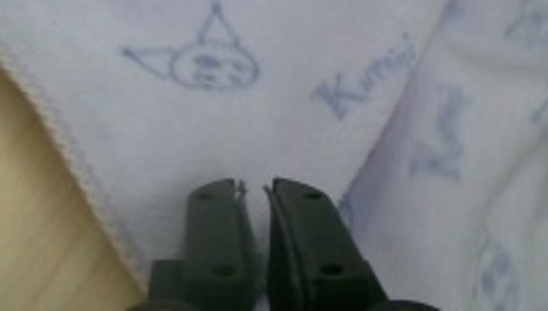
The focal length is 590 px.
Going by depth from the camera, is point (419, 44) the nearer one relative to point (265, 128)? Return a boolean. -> False
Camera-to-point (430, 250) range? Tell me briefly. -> From the lens, point (430, 250) is about 0.140 m away.
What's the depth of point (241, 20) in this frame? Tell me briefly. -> Point (241, 20) is at a depth of 0.144 m.
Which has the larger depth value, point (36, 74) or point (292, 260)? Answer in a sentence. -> Of point (36, 74) and point (292, 260), the one sitting further away is point (36, 74).
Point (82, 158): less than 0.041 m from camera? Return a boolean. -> False
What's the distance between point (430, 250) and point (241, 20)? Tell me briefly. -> From point (430, 250) to point (241, 20) it is 0.070 m.
